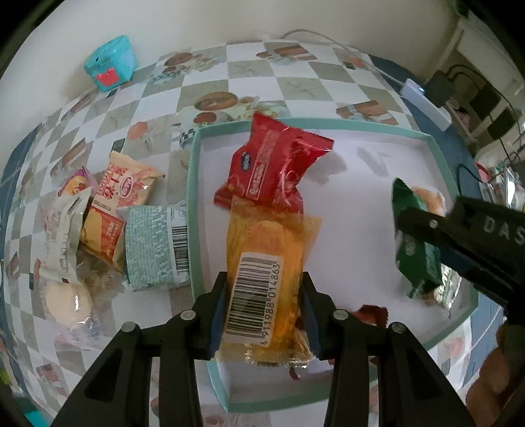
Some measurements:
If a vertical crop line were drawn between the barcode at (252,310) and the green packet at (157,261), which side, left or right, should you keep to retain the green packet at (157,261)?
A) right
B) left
B
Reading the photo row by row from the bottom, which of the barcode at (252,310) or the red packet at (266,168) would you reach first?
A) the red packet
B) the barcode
B
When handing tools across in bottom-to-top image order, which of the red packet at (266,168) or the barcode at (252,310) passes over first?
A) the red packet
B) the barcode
B
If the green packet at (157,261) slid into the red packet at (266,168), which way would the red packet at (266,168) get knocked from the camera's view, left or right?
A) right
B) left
A
